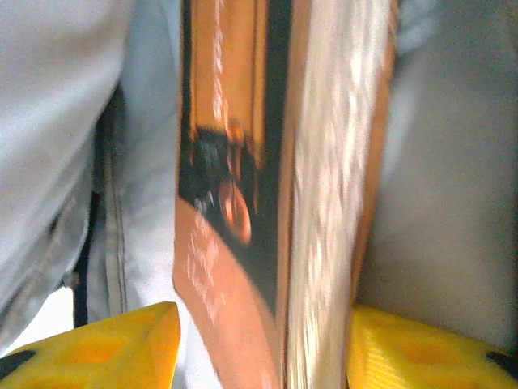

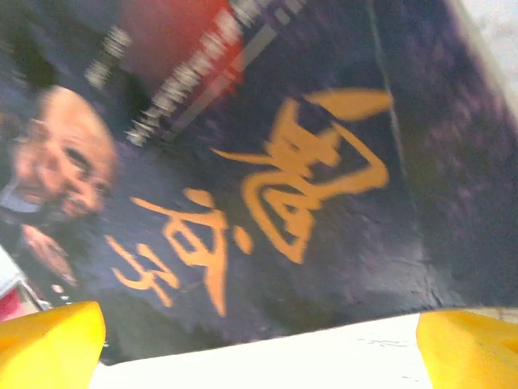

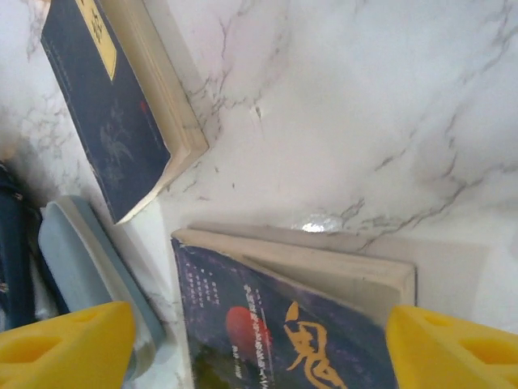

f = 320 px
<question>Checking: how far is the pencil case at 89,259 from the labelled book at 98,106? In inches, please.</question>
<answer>4.9 inches</answer>
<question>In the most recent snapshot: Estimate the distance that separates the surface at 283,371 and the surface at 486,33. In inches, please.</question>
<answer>Roughly 6.4 inches.</answer>
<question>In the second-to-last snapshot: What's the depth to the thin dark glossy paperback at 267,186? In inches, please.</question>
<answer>Approximately 3.3 inches.</answer>
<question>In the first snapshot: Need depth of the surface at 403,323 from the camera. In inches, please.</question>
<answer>Roughly 3.0 inches.</answer>
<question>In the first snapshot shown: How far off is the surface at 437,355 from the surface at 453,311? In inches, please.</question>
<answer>About 0.5 inches apart.</answer>
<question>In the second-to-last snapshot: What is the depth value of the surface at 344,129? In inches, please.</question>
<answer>Maybe 2.6 inches.</answer>
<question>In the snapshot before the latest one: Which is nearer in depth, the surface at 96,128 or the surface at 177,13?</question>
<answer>Should be the surface at 177,13.</answer>
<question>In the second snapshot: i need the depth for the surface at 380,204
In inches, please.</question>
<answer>That's 2.8 inches.</answer>
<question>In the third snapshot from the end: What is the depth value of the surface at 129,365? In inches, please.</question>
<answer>Roughly 2.4 inches.</answer>
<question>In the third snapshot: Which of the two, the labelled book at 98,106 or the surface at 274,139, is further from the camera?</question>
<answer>The labelled book at 98,106 is the farther one.</answer>
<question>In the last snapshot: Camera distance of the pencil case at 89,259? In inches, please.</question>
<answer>About 10.4 inches from the camera.</answer>
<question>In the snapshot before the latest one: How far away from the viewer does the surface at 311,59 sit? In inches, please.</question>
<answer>Around 2.5 inches.</answer>
